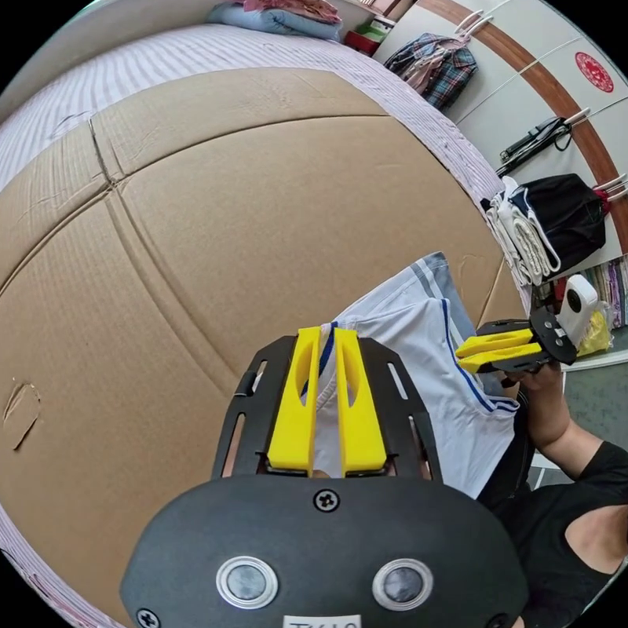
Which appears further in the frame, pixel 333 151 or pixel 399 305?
pixel 333 151

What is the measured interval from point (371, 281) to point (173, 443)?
1.238ft

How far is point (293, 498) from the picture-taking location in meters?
0.045

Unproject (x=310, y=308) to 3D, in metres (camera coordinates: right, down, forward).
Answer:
(-0.005, -0.009, 0.315)

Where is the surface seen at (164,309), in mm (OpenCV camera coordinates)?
(-192, -9, 247)

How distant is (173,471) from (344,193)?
0.531 m

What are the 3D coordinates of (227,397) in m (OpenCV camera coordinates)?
(-0.108, 0.101, 0.247)

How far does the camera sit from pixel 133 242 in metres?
0.249

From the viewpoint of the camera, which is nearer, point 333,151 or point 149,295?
point 149,295

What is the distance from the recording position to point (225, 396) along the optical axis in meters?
0.247

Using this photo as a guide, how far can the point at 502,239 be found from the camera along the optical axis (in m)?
0.691

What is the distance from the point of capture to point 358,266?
364mm

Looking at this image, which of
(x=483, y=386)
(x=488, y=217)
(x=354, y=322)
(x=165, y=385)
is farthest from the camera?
(x=488, y=217)

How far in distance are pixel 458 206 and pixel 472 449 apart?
2.285 feet

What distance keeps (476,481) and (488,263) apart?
2.073ft

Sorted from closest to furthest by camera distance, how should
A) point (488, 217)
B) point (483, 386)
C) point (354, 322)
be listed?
point (354, 322) → point (483, 386) → point (488, 217)

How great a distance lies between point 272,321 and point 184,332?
4.55 inches

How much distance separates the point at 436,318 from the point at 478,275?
30.9 cm

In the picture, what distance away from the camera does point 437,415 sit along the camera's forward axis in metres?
0.331

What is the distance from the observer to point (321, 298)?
324 mm

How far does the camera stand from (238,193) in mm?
325

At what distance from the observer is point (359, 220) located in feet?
1.292

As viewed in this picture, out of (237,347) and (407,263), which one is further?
(407,263)
